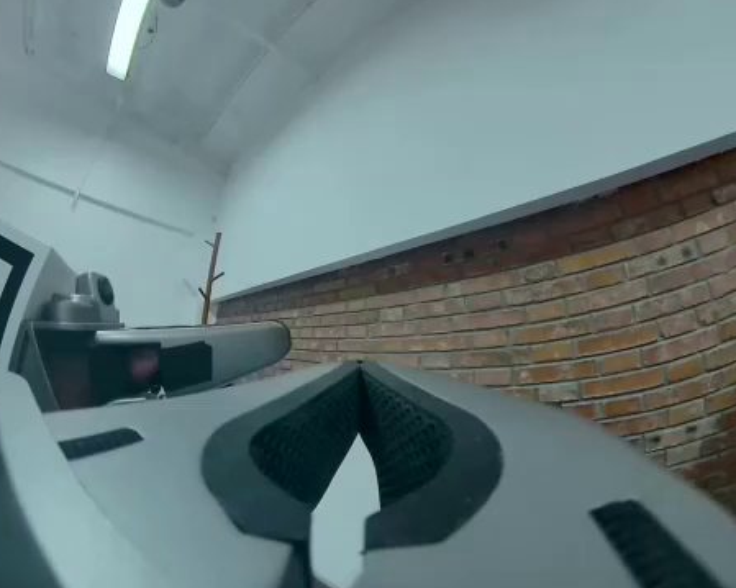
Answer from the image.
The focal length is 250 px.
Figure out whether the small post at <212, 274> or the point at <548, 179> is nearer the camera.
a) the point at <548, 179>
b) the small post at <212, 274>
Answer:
a)
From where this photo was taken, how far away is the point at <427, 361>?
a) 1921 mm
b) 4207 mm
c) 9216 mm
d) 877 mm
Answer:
d)
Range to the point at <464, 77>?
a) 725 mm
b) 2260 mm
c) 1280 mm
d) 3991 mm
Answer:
a)
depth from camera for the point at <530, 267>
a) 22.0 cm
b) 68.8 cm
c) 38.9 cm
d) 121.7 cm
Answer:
b)
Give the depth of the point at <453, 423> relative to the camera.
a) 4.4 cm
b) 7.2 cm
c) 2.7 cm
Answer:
b)
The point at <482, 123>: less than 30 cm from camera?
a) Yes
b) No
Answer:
b)
